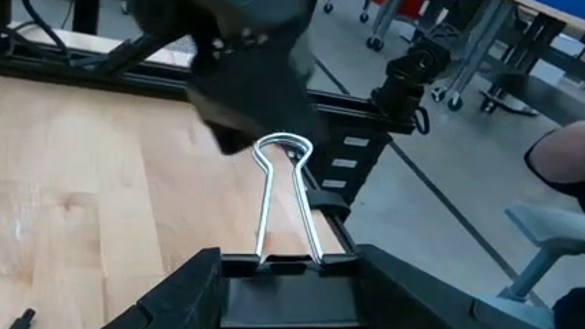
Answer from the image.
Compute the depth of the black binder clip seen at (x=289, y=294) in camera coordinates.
0.10 metres
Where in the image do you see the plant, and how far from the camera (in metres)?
plant not found
